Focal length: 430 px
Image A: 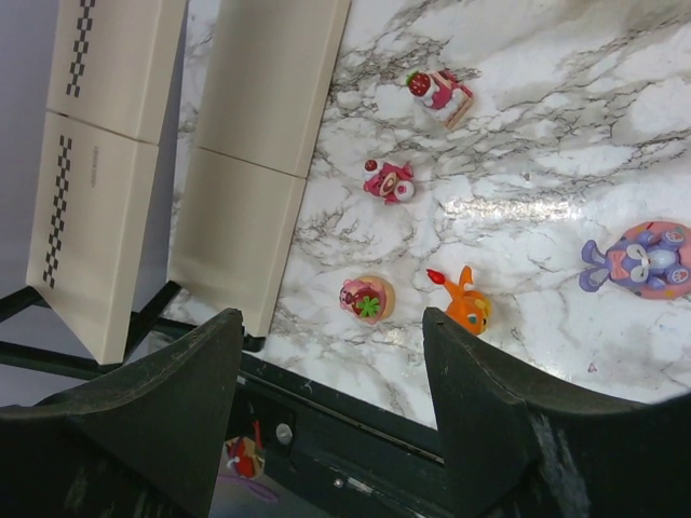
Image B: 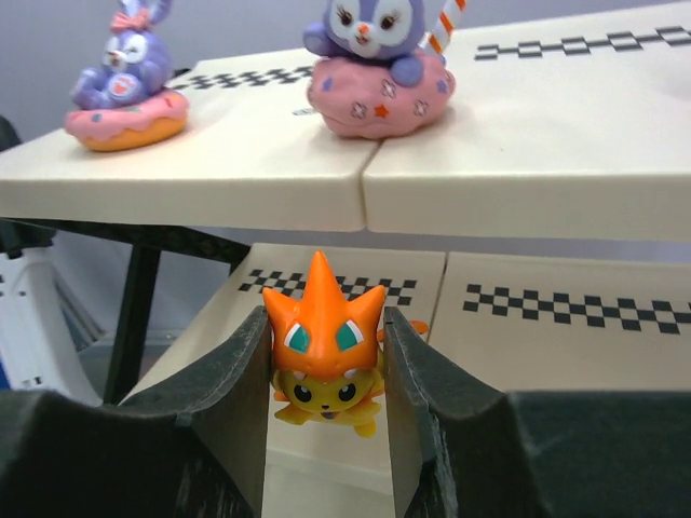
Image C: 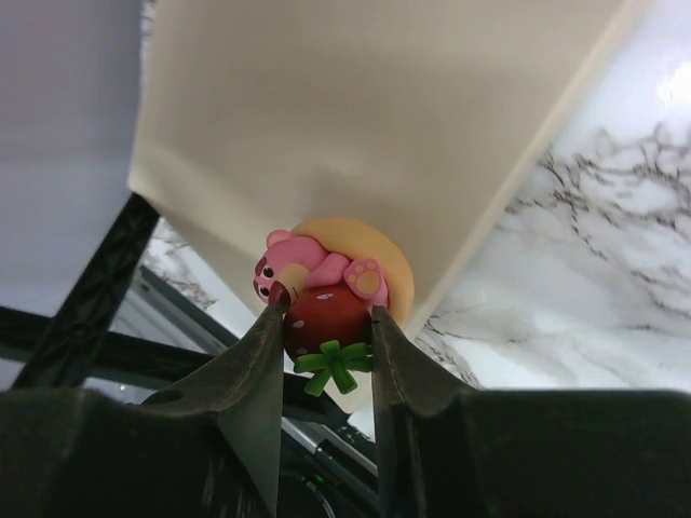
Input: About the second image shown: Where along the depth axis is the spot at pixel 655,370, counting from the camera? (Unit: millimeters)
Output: approximately 294 mm
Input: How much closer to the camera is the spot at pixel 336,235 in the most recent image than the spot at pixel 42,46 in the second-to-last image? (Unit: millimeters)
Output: 329 mm
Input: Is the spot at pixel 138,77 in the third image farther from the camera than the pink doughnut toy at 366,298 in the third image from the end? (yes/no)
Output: no
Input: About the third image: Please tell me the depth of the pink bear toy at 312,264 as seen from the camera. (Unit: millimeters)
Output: approximately 157 mm
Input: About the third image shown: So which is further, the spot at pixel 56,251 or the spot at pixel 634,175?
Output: the spot at pixel 56,251
